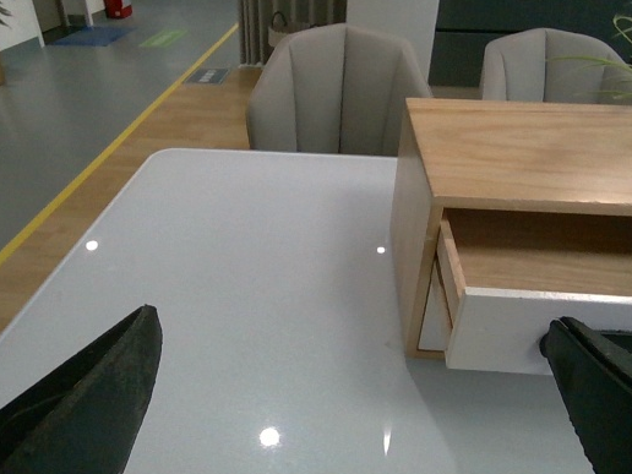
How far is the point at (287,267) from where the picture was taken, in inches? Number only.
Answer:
27.2
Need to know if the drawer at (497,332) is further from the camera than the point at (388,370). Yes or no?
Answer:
no
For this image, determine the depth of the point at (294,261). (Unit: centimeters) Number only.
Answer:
70.2
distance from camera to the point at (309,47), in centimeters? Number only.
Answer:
113.2
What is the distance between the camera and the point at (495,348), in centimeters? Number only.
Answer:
36.5
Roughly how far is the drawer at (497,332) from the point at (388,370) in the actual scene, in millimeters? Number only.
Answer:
200
